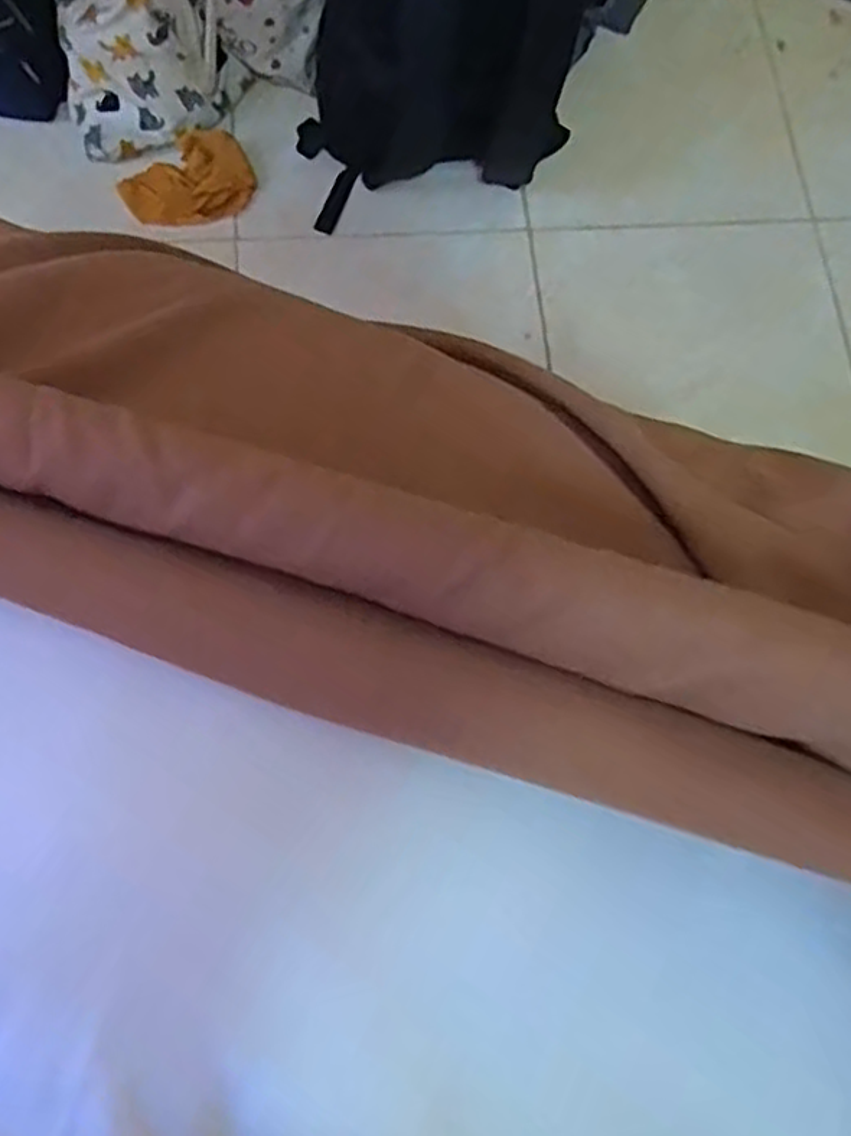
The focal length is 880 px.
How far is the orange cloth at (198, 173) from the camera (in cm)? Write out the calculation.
Edge pixels: (118, 183), (257, 183)
Actual size ≈ 18.4 cm
Apparent size = 257 - 118 = 139 px
Distance = focal length * actual size / apparent size = 880 * 18.4 / 139 = 116.5 cm
